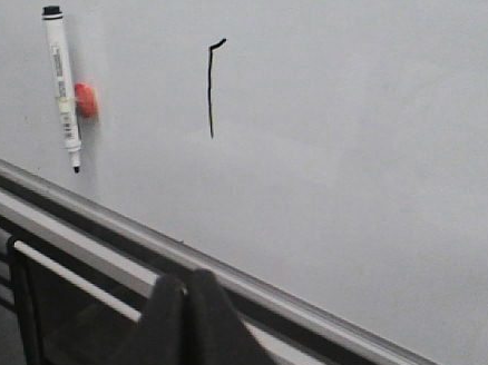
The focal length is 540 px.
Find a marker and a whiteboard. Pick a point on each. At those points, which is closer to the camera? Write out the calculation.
Marker: at (66, 99), depth ≈ 43.6 cm
Whiteboard: at (363, 179), depth ≈ 30.9 cm
Comparison: 30.9 < 43.6
Closer: whiteboard
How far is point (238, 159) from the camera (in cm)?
36.4
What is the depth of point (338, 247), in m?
0.337
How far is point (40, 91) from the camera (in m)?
0.489
